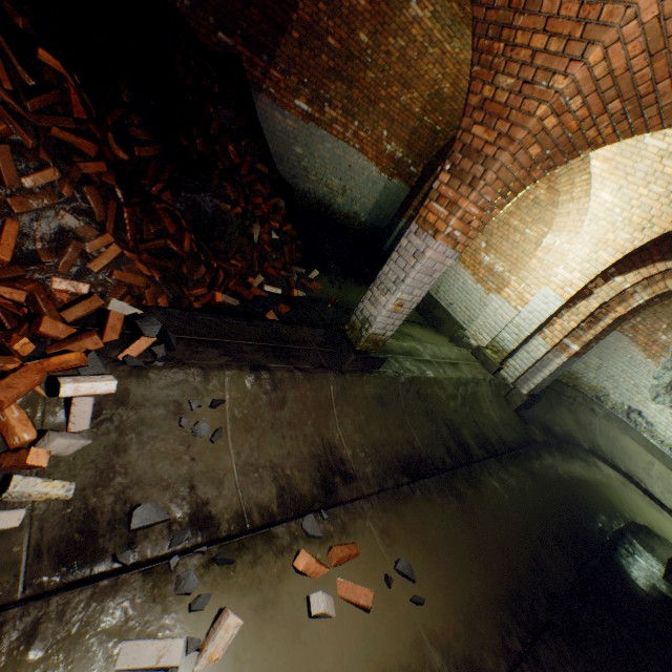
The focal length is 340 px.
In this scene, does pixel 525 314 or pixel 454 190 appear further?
pixel 525 314

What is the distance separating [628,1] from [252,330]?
3.73m

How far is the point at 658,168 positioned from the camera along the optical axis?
4.57m

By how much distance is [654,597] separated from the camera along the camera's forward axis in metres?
4.43

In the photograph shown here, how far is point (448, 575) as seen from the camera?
10.7ft

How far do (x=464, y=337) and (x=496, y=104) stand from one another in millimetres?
5152

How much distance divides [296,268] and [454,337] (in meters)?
3.91

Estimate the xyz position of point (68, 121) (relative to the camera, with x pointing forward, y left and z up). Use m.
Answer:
(2.71, 2.16, 1.73)

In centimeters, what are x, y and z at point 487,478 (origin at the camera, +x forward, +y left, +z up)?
(486, -219, -206)

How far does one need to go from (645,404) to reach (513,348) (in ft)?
16.2

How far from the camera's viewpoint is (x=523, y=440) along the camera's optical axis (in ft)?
20.1

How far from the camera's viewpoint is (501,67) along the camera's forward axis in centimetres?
279

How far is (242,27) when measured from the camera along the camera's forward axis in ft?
17.6

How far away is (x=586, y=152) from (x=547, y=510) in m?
4.80

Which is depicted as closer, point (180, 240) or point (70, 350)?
point (70, 350)

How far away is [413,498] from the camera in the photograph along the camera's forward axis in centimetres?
379

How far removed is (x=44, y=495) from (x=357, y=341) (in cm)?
308

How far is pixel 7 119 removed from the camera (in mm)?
2268

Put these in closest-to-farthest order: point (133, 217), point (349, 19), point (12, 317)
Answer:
point (12, 317)
point (133, 217)
point (349, 19)

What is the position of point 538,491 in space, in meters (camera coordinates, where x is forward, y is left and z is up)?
(5.29, -3.18, -2.46)

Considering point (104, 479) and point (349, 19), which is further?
point (349, 19)

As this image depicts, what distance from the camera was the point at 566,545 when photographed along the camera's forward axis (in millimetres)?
4625

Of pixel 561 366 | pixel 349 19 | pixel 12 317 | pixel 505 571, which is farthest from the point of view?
pixel 561 366
